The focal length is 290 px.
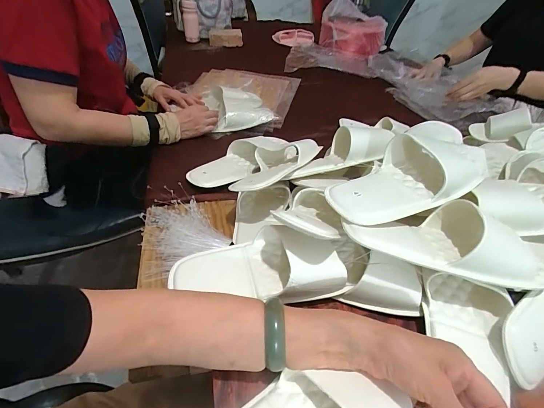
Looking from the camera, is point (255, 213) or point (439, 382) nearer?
point (439, 382)

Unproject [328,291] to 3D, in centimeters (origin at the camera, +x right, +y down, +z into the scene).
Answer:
(6.8, 10.6, 35.0)

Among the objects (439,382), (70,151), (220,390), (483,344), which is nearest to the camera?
(439,382)

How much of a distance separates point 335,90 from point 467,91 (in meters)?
0.436

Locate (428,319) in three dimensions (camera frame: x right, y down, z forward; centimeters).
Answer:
(18.4, 13.6, 33.9)

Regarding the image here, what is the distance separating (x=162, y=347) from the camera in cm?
26.4

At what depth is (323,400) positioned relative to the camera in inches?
11.04

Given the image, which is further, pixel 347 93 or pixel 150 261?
pixel 347 93

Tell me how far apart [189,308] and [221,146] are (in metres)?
0.555

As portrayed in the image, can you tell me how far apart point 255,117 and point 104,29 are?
1.241ft

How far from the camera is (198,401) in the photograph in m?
0.439

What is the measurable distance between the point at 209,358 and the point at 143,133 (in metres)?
0.538

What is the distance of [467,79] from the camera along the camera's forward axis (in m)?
0.930

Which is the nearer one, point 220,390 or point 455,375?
point 455,375

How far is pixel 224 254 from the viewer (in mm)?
383

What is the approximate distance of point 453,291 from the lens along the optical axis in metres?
0.362

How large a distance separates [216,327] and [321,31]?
1.590 metres

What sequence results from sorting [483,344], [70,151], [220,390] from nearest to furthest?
[220,390]
[483,344]
[70,151]

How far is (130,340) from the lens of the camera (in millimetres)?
250

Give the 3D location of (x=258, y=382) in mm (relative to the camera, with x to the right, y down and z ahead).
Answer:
(-15, 186, 299)

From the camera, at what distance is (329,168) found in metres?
0.515

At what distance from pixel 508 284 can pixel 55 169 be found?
86.2cm

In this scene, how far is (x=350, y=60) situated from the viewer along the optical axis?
140.1 centimetres
